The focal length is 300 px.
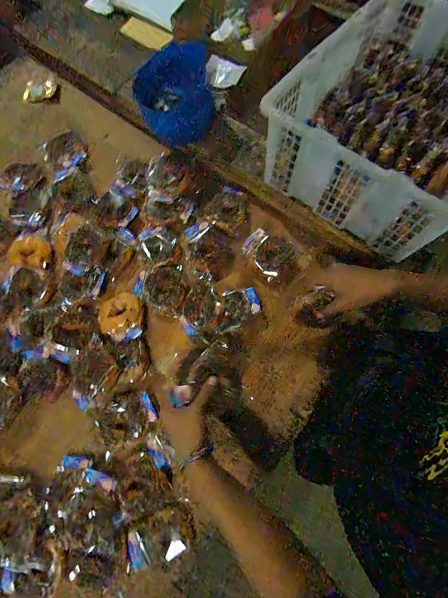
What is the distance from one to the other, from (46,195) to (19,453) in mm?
549

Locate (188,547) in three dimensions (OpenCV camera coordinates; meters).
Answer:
(-0.056, 0.394, 0.471)

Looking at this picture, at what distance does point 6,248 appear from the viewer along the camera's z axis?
26.30 inches

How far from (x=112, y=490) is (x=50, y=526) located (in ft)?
0.34

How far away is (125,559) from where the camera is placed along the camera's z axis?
1.553 ft

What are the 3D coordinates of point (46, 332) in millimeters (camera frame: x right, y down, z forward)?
(-344, 65, 576)

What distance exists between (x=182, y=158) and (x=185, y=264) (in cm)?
24.3

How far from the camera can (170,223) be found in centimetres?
65.3

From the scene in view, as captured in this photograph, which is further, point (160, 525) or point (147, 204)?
point (147, 204)

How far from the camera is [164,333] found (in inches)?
23.34

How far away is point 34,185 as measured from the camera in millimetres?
705

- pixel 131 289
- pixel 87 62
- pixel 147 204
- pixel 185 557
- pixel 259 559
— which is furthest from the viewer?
pixel 87 62

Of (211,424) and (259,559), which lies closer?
(259,559)

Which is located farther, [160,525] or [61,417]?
[61,417]

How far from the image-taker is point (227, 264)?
24.31 inches

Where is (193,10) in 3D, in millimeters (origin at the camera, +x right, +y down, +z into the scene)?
(-79, -736, 756)

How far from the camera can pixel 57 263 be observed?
2.069 ft

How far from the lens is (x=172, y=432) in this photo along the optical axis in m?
0.54

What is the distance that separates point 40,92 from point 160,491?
1.01 m

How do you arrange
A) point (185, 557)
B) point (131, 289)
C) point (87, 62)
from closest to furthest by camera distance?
point (185, 557)
point (131, 289)
point (87, 62)

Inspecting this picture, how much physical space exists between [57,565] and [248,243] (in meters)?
0.64

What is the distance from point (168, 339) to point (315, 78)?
58.5 cm

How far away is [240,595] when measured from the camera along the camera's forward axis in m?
0.36
